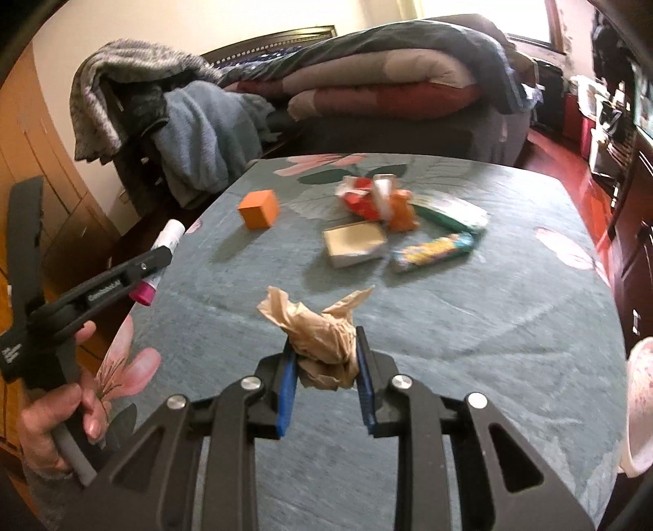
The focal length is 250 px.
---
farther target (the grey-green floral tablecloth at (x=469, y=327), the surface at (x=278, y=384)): the grey-green floral tablecloth at (x=469, y=327)
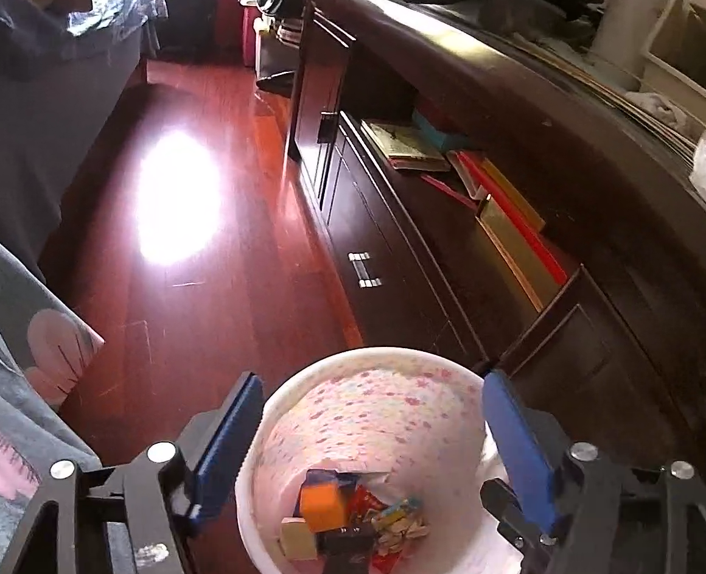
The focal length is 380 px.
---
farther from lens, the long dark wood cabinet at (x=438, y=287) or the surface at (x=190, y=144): the surface at (x=190, y=144)
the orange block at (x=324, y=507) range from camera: 36.8 cm
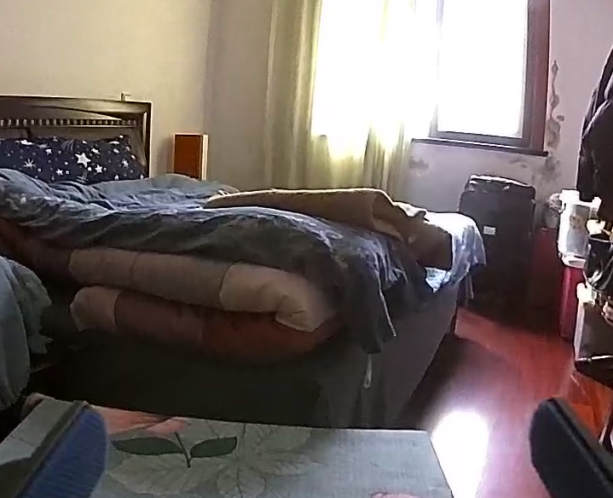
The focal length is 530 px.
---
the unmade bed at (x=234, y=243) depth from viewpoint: 92.1 cm
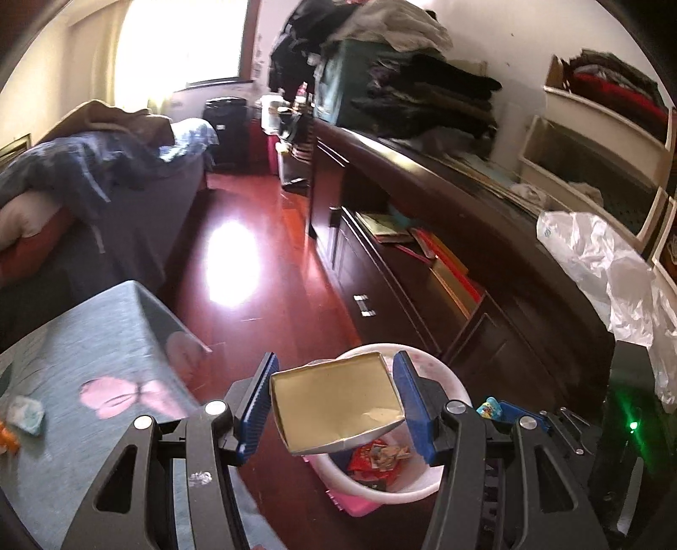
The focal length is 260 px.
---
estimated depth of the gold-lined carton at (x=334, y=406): 9.9 cm
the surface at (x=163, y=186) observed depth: 79.6 cm
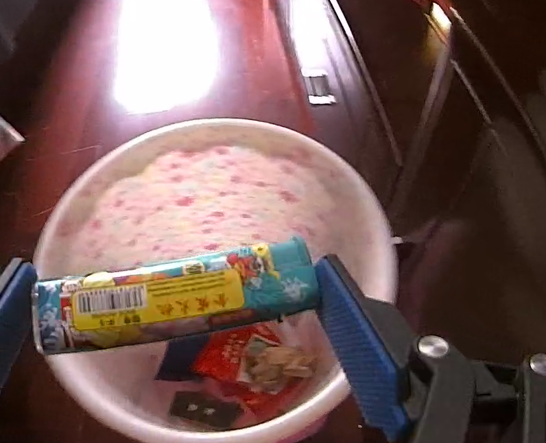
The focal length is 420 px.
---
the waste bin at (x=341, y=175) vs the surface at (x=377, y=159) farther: the surface at (x=377, y=159)
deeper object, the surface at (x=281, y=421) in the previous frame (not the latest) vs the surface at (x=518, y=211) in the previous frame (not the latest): the surface at (x=518, y=211) in the previous frame (not the latest)
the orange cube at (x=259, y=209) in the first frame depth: 28.5 cm
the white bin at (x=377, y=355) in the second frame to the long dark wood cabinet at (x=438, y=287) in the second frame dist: 20.8 cm
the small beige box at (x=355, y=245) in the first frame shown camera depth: 22.5 cm
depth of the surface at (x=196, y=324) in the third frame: 91.9 cm
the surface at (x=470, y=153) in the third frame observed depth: 326.0 cm
